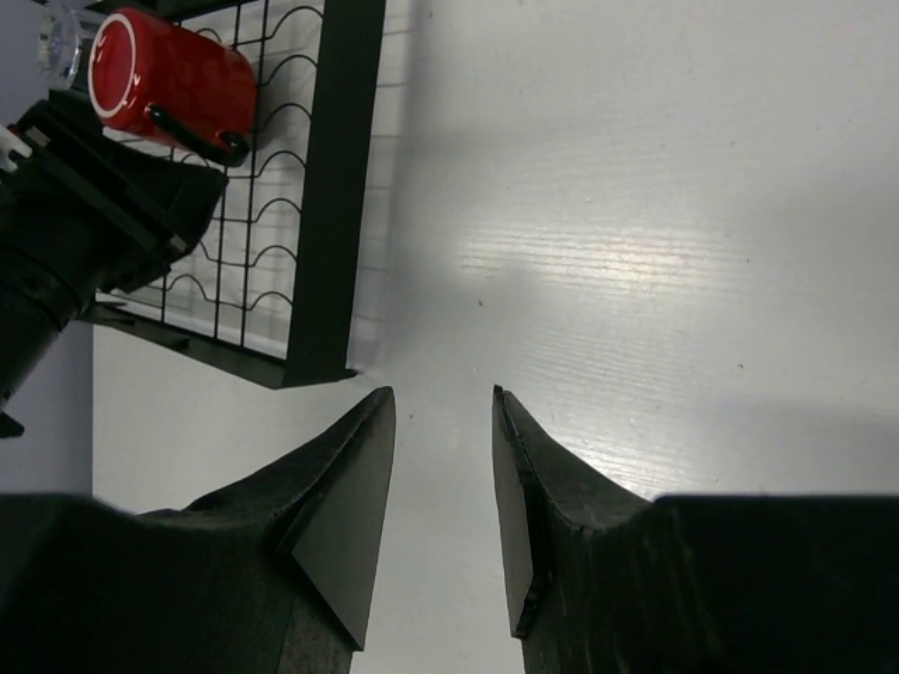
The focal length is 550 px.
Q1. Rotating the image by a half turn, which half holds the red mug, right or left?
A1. Right

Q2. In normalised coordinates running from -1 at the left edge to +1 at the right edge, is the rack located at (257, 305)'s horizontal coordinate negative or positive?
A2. Negative

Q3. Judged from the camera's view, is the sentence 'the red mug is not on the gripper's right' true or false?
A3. True

